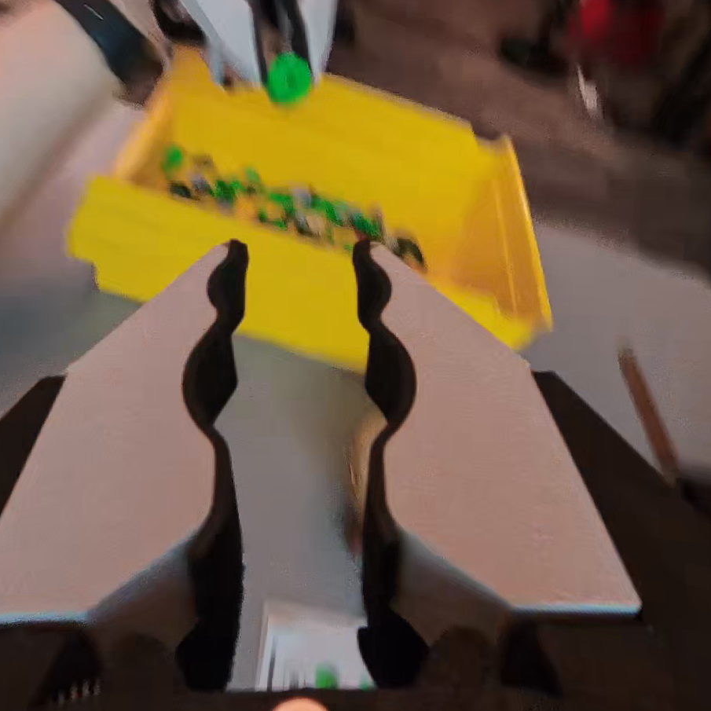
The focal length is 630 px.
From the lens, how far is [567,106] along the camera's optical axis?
2945mm

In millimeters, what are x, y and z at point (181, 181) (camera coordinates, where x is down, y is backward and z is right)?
(-148, -507, -147)

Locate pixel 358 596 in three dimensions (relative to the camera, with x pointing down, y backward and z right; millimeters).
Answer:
(125, -350, -1)

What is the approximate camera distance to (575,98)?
3042mm

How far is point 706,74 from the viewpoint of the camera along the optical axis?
2.889 meters

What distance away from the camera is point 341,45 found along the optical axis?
251.4 cm

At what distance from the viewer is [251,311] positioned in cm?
41.0

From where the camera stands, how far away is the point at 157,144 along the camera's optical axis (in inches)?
18.43

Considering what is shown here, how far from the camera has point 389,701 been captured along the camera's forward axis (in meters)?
0.056

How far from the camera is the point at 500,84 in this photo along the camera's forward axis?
2838mm

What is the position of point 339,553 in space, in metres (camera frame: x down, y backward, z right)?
(0.106, -0.361, -0.012)

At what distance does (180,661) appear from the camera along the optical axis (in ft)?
0.973
